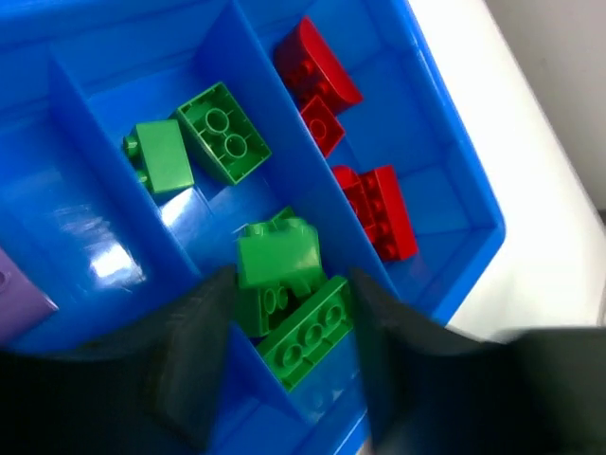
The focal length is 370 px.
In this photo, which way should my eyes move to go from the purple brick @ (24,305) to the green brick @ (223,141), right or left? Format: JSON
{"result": "right"}
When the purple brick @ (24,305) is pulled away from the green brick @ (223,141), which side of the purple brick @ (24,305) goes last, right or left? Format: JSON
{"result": "right"}
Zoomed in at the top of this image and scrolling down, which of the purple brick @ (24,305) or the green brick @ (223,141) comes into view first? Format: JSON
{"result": "the green brick"}
